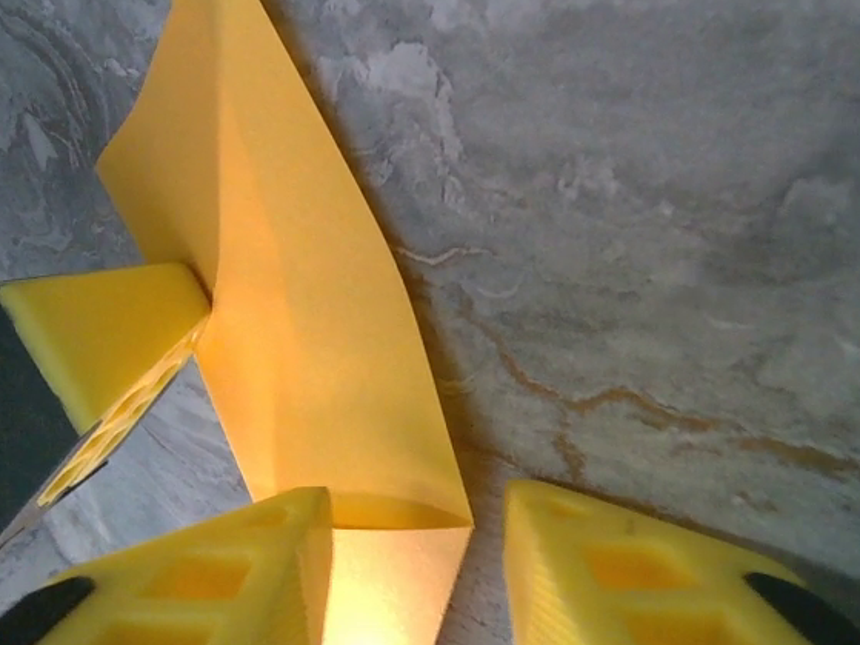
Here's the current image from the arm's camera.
Forward gap along the gripper's axis between gripper tips and the thin orange paper sheet at (230, 182)? [meters] Answer in JSON.
Answer:
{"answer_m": 0.046}
What lateral and vertical jog brings the TCP onto the line toward the thin orange paper sheet at (230, 182)? [meters] Answer in JSON. Use signs: + is right and up.
Answer:
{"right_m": -0.037, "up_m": 0.039}
